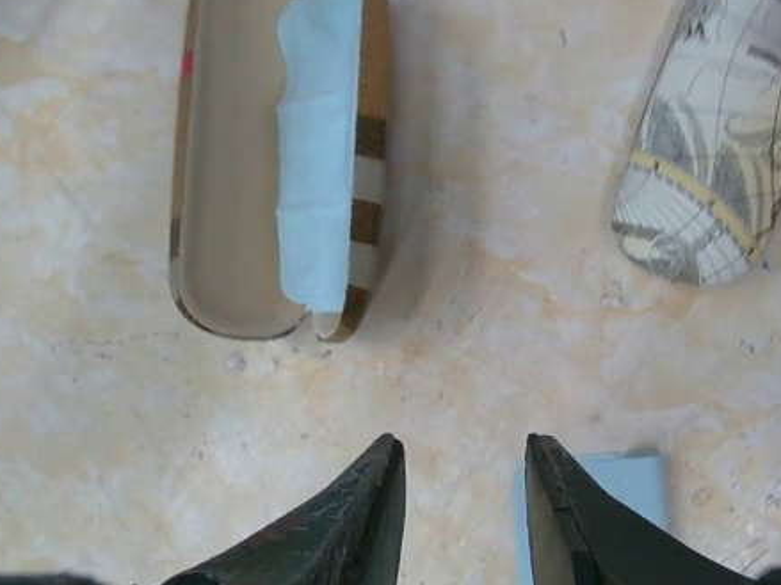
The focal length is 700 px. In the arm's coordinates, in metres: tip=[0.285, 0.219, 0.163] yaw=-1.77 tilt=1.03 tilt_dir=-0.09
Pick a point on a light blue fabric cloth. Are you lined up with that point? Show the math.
Light blue fabric cloth: at (321, 22)
Going straight down, the gripper lands at: (530, 453)
Error right in the image ≈ -0.087 m
Error up in the image ≈ 0.184 m
Image right, in the arm's axes = (cos(yaw), sin(yaw)) = (cos(-1.77), sin(-1.77)) = (-0.198, -0.980)
Image up, in the arm's axes = (-sin(yaw), cos(yaw)) = (0.980, -0.198)
Move = error right × image right + error up × image up = -0.087 × (-0.198, -0.980) + 0.184 × (0.980, -0.198) = (0.198, 0.049) m
New position = tip + move = (0.285, 0.219) + (0.198, 0.049) = (0.483, 0.268) m
Distance to move = √(0.198² + 0.049²) = 0.204 m
Lined up (within 0.02 m)? 0.204 ≥ 0.02, so no
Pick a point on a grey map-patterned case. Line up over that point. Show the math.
Grey map-patterned case: at (767, 9)
Going straight down, the gripper lands at: (530, 453)
Error right in the image ≈ 0.092 m
Error up in the image ≈ 0.161 m
Image right, in the arm's axes = (cos(yaw), sin(yaw)) = (cos(-1.77), sin(-1.77)) = (-0.198, -0.980)
Image up, in the arm's axes = (-sin(yaw), cos(yaw)) = (0.980, -0.198)
Move = error right × image right + error up × image up = 0.092 × (-0.198, -0.980) + 0.161 × (0.980, -0.198) = (0.140, -0.122) m
New position = tip + move = (0.285, 0.219) + (0.140, -0.122) = (0.425, 0.097) m
Distance to move = √(0.140² + (-0.122)²) = 0.186 m
Lined up already (within 0.02 m)? 0.186 ≥ 0.02, so no
